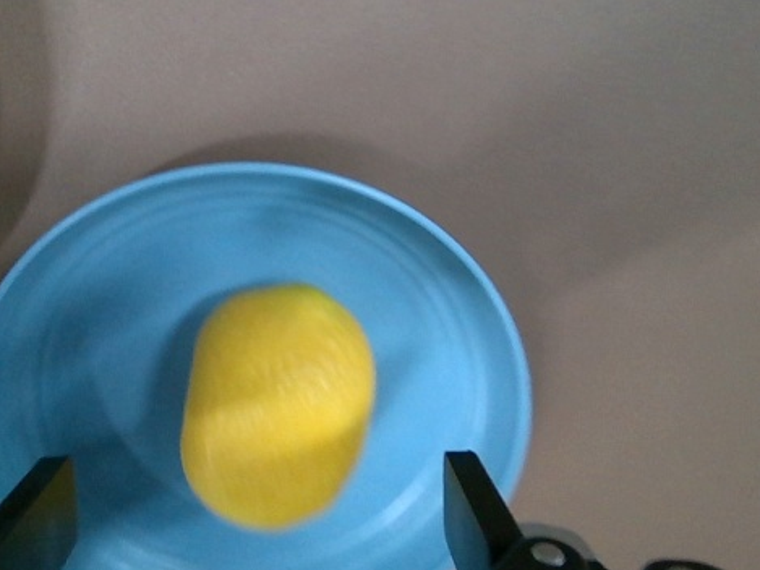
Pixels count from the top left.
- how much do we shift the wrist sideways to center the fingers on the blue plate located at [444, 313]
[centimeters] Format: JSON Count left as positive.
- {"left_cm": -6.2}
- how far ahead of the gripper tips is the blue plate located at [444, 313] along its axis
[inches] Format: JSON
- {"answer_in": 2.4}
